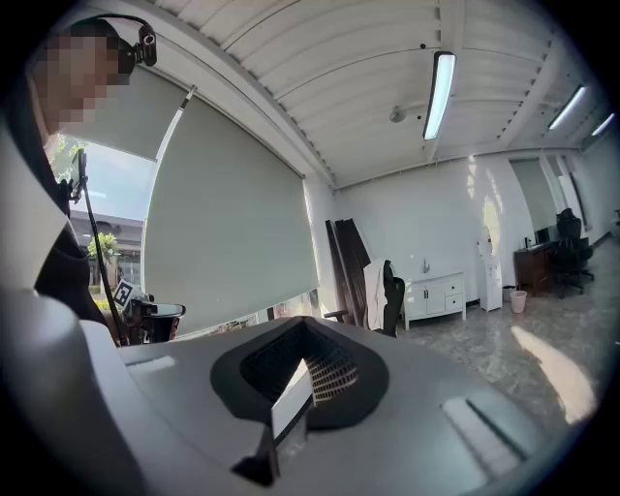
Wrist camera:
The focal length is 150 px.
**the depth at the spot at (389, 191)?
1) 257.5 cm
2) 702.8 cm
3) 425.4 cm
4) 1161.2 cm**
1

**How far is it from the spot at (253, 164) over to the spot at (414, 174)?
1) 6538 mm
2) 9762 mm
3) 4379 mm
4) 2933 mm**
4

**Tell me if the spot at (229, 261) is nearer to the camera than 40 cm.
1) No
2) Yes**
1

